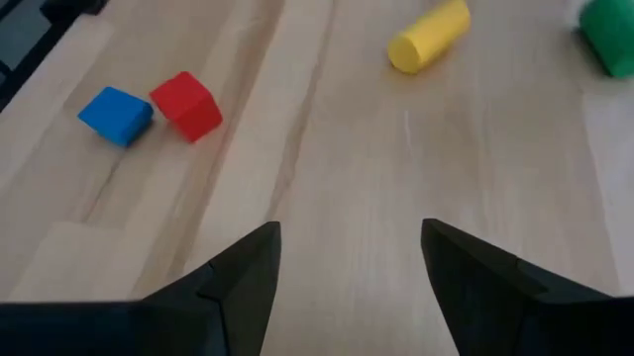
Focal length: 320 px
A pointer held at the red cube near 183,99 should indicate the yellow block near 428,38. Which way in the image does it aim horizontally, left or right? right
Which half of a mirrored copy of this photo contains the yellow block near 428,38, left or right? left
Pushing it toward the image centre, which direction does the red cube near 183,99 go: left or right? right
